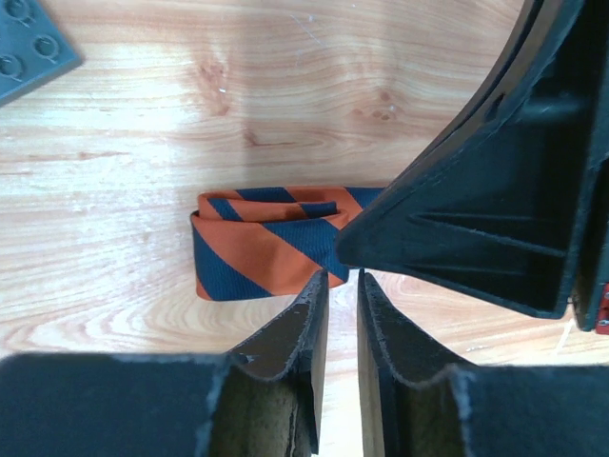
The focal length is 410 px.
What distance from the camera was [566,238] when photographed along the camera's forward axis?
4.14 inches

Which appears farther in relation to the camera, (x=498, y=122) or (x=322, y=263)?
(x=322, y=263)

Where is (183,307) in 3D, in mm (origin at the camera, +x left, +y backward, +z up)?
(61, -217, -40)

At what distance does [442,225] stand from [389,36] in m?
0.143

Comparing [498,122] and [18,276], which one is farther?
[18,276]

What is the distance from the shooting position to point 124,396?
1.34 inches

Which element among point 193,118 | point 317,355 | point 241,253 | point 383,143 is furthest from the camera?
point 383,143

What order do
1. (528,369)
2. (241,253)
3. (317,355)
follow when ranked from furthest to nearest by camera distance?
(241,253)
(317,355)
(528,369)

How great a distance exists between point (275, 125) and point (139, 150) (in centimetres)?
6.7

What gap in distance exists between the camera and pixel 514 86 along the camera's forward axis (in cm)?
9.4

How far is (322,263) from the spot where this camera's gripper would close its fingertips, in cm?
4.7

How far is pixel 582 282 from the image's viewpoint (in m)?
0.106

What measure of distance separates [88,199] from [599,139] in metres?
0.202

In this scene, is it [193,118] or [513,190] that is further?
[193,118]

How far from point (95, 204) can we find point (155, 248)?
33 millimetres

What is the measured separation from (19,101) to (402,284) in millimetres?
211

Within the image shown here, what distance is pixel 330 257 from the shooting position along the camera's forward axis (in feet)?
0.643

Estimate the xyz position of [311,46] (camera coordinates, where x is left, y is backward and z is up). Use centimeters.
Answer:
(-0.4, -21.6, 9.5)

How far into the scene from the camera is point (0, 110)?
189 mm

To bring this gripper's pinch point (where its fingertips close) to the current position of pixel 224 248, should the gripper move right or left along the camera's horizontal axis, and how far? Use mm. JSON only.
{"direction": "left", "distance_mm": 48}

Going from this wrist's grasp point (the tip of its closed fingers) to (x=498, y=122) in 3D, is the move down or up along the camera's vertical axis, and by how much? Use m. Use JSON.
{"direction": "up", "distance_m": 0.045}

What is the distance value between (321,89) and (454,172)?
0.399 ft

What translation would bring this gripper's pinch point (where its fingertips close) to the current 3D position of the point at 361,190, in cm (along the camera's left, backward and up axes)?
(-1.6, -7.1, 3.9)

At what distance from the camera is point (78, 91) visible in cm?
19.4

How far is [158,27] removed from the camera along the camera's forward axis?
7.81 inches

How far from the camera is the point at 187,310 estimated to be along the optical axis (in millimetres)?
218

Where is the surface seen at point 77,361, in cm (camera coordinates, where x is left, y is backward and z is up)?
(1.9, -3.7, -1.1)
